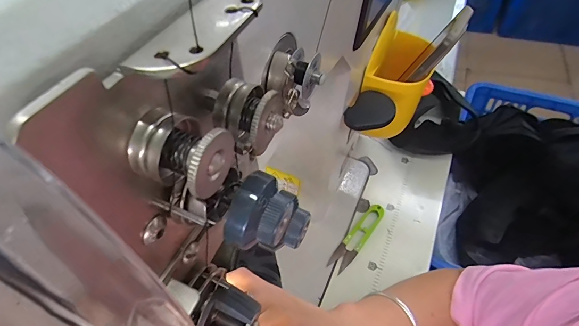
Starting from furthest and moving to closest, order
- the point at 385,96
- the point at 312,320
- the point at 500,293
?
the point at 385,96 → the point at 500,293 → the point at 312,320

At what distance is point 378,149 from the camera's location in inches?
23.26

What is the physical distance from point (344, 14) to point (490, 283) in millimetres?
276

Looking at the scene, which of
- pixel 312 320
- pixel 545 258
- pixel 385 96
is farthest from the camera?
pixel 545 258

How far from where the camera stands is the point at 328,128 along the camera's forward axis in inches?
14.46

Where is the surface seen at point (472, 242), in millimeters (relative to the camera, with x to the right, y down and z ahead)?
(397, 171, 769)

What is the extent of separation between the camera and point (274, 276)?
12.36 inches

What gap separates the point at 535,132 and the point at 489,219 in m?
0.197

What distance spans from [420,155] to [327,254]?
230 mm

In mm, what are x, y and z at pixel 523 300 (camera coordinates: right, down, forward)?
(180, 105, 272)

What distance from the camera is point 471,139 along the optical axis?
0.537 m

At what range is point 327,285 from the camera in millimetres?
459

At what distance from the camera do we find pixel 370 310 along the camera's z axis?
285 millimetres

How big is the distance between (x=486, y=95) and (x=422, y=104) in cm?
45.1

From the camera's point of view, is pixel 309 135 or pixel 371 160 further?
pixel 371 160

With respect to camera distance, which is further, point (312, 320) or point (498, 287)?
point (498, 287)

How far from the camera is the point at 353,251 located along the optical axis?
481 millimetres

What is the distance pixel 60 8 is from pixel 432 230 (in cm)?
51.3

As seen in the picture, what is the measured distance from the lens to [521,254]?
2.486 ft

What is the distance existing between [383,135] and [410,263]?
0.174 meters

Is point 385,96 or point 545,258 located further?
point 545,258

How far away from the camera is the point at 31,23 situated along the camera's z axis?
0.197 feet

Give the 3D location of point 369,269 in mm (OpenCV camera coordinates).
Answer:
(106, 140, 469)
